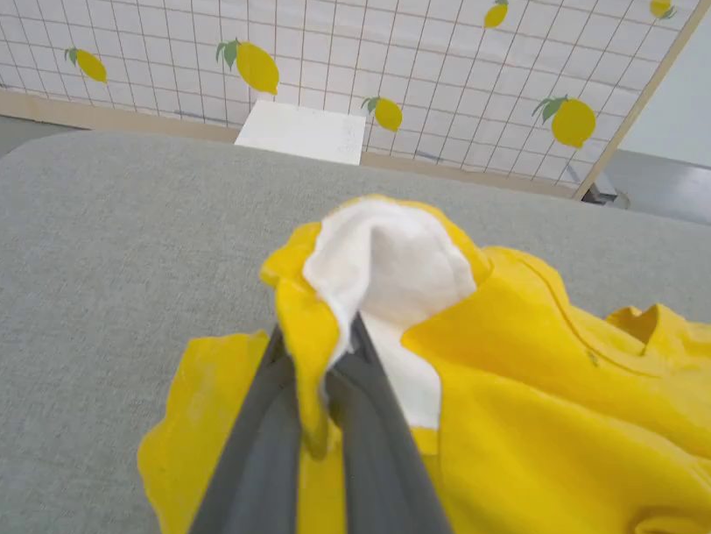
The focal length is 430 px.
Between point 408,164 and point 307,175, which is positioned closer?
point 307,175

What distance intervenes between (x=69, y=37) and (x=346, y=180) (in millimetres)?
775

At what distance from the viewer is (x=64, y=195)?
291mm

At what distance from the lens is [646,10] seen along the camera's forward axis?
69.5cm

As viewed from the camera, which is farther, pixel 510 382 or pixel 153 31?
pixel 153 31

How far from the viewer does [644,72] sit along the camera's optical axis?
76.3 centimetres

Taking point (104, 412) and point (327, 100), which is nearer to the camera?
point (104, 412)

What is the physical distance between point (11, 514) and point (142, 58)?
846mm

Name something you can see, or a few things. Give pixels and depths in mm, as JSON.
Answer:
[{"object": "lemon-printed grid panel", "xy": [359, 49], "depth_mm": 756}]

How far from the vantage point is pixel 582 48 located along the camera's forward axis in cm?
74.0

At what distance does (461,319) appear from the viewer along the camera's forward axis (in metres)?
0.14

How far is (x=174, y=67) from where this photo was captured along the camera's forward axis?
2.597ft

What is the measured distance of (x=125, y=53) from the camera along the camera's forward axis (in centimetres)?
77.4

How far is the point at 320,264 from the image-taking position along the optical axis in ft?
0.33

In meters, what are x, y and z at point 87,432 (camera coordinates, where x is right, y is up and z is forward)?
(-0.123, -0.076, 0.181)

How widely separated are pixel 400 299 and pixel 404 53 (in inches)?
29.28

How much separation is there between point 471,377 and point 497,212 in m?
0.23

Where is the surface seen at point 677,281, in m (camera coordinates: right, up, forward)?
(0.224, -0.010, 0.320)
